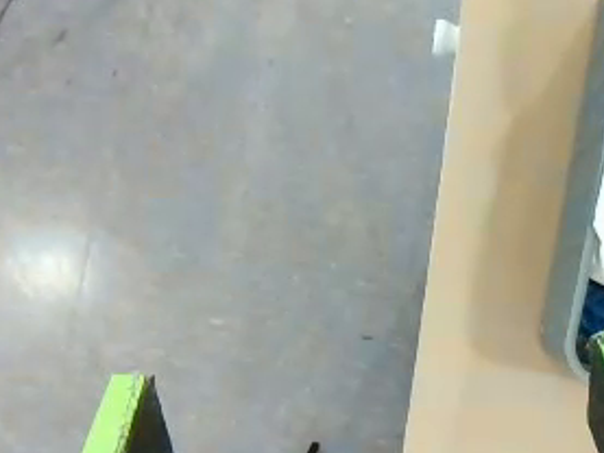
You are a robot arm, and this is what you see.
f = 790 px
depth of the surface at <441, 77> (meters) = 1.4
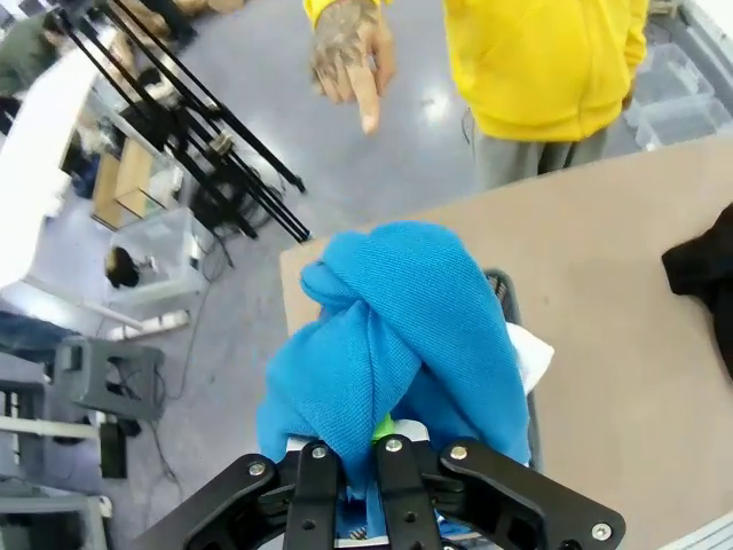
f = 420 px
depth of the black bottoms located at <704, 269> (meters) = 0.4
